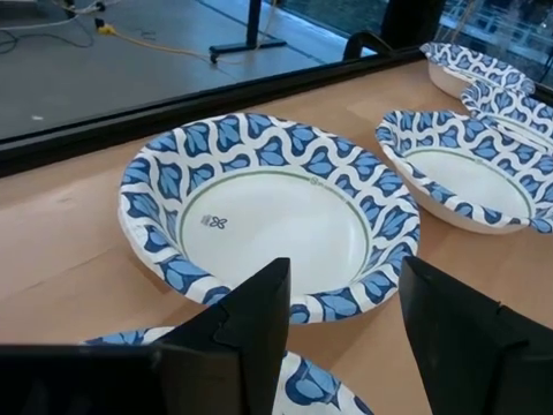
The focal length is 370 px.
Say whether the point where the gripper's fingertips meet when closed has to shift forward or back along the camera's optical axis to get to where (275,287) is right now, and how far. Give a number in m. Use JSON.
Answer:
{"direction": "back", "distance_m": 0.024}

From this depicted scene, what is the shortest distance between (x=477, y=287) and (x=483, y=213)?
0.183 feet

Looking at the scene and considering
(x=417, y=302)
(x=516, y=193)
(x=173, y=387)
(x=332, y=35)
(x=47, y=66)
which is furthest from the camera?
(x=332, y=35)

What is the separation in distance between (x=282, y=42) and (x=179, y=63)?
2.977 feet

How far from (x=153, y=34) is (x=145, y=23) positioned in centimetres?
19.5

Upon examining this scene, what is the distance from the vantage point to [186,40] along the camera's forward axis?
2.554m

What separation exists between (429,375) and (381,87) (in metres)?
0.530

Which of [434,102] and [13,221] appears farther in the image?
[434,102]

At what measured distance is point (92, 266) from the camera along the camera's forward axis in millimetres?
230

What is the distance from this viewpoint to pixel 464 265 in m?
0.280

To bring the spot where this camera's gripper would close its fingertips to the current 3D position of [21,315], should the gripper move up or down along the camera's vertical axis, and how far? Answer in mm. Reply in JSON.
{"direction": "down", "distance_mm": 35}

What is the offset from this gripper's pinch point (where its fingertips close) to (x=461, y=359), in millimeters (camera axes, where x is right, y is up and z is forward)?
(14, -9, -41)

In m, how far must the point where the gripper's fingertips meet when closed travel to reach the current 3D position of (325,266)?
0.143

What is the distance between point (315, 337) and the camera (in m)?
0.215

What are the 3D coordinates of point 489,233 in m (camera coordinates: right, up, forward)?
(0.191, -0.023, 0.316)

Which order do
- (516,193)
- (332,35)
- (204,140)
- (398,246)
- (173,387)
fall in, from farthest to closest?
1. (332,35)
2. (516,193)
3. (204,140)
4. (398,246)
5. (173,387)

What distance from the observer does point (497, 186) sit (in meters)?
0.362

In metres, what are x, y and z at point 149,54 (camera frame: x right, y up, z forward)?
(-0.767, 0.929, 2.352)

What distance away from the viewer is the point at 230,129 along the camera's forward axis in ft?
0.969

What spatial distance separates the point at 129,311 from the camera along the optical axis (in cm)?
21.1

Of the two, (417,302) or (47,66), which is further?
(47,66)

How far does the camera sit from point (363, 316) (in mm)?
230

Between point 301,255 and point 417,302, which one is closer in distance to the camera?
point 417,302

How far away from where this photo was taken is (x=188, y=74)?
223.0cm

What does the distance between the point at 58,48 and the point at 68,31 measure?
0.284 metres

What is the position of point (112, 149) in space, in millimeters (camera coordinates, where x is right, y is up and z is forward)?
(-134, 48, 320)

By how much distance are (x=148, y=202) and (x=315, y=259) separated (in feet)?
0.365
